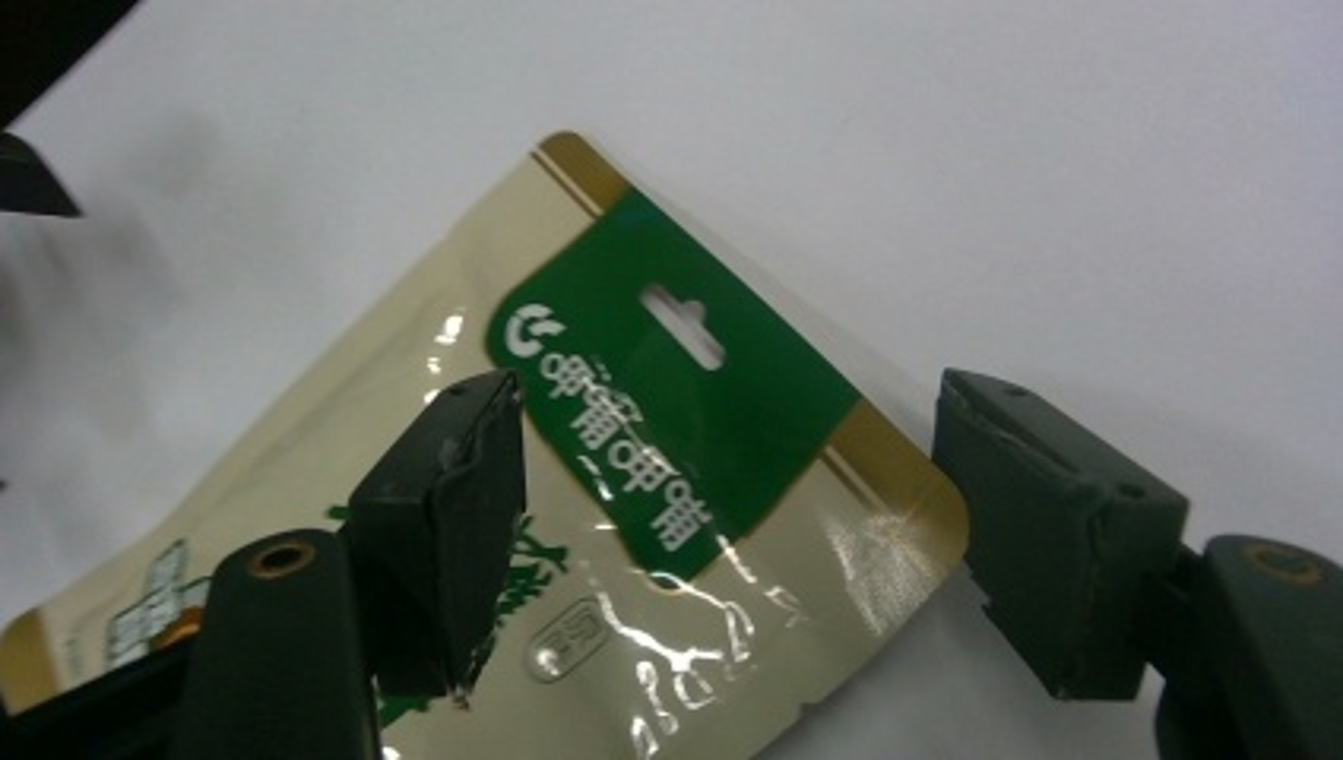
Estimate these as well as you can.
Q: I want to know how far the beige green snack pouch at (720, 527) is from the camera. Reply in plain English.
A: Depth: 0.116 meters.
